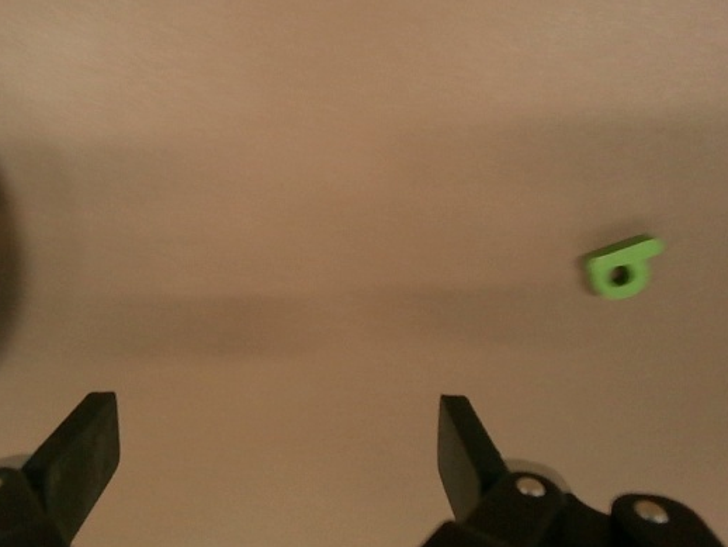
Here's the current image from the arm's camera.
**Question:** the 3d offset from hand to the green letter near column 623, row 267 in hand frame
[millimetres] No need to be exact.
**Answer:** right 159 millimetres, then up 31 millimetres, then forward 98 millimetres

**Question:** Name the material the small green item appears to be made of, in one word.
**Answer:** Plastic

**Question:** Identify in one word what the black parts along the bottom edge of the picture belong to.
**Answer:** Gripper

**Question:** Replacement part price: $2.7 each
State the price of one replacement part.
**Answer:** $2.7 each

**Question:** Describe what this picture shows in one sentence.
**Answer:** A small green letter-shaped piece with a round hole lies on a plain tan surface, with two black gripper fingers at the bottom of the view.

